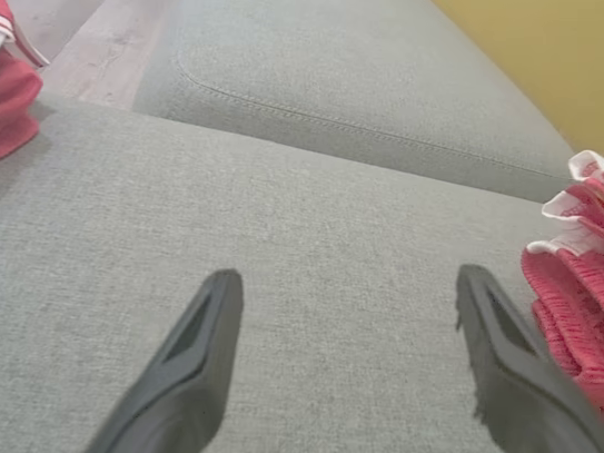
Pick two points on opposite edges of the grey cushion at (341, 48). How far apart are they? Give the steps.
True size ~ 50.6 cm
Edge pixels: (176, 11), (517, 88)
Size in the image = sqrt((517 - 176)**2 + (88 - 11)**2) = 350 px
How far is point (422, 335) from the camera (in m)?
0.261
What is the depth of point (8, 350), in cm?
19.2
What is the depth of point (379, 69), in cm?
65.4
